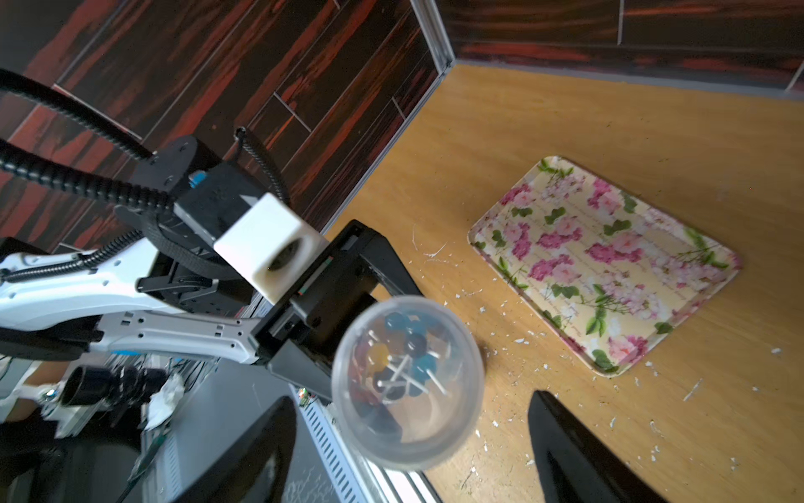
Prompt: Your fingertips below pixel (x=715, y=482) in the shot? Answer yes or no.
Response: No.

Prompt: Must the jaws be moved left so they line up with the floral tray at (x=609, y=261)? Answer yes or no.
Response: No.

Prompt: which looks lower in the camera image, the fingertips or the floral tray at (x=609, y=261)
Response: The fingertips.

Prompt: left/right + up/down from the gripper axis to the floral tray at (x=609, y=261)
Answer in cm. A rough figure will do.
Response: Right 29 cm and down 11 cm.

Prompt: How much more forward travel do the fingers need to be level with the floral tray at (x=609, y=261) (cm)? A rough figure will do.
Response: Approximately 30 cm.

